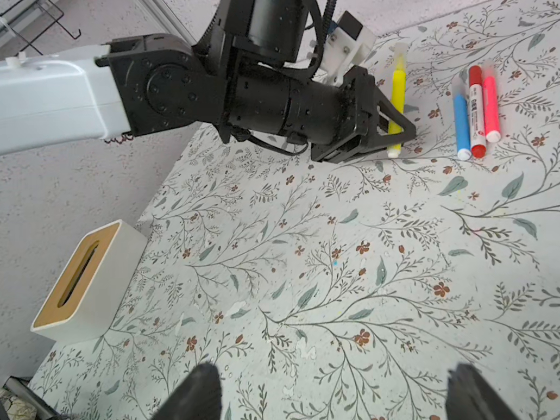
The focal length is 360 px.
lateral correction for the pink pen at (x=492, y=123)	Right.
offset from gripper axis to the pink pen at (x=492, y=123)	Right: 7.2in and down: 1.9in.
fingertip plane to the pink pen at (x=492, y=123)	13.1in.
